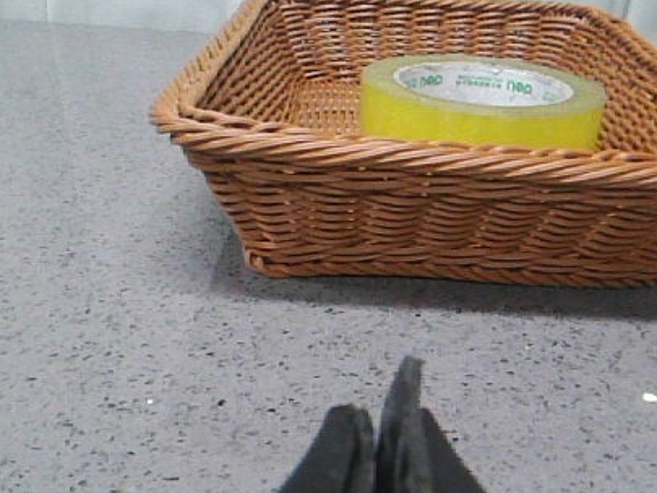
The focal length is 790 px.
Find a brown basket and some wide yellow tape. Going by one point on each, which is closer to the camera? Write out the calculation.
Brown basket: at (318, 197), depth ≈ 27.7 cm
Wide yellow tape: at (560, 107), depth ≈ 32.9 cm
Compare the depths: 27.7 < 32.9
Answer: brown basket
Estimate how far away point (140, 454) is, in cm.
21.8
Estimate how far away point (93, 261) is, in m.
0.316
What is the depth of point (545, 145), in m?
0.320
